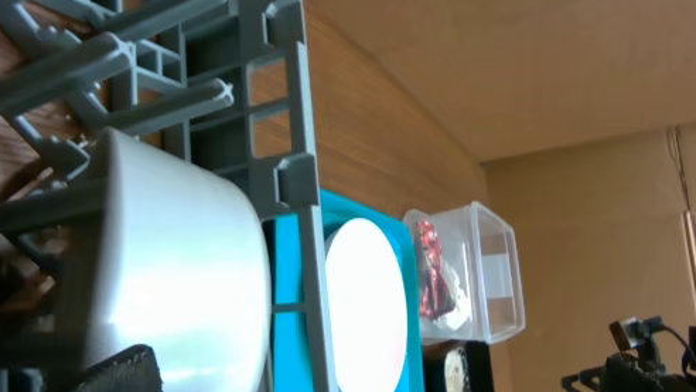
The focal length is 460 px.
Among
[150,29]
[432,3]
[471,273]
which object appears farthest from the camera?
[471,273]

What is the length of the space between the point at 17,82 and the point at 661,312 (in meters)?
1.222

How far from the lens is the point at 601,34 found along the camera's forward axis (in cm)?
58.2

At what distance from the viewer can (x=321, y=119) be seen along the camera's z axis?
0.486 metres

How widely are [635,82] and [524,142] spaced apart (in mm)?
316

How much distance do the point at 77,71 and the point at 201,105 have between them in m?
0.053

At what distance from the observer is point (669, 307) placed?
3.264 feet

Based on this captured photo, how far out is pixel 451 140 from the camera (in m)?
0.956

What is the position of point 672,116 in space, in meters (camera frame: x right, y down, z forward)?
(0.661, -0.162, 0.886)

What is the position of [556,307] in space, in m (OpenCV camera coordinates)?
(0.527, 0.282, 1.115)

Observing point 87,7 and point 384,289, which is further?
point 384,289

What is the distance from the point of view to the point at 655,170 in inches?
40.84

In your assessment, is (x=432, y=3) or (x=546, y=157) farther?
(x=546, y=157)

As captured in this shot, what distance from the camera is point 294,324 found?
0.382 m

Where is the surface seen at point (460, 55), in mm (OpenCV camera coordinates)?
(155, -192, 626)

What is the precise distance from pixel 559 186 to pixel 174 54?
3.517 feet

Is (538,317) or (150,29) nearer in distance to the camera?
(150,29)

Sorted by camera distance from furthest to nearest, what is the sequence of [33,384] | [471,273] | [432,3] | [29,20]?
1. [471,273]
2. [432,3]
3. [29,20]
4. [33,384]

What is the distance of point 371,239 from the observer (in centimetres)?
50.8

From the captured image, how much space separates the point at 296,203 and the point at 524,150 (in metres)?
0.960

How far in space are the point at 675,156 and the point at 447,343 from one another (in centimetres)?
76.6

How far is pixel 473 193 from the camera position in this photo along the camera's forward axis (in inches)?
41.63

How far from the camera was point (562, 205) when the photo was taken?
1.136m
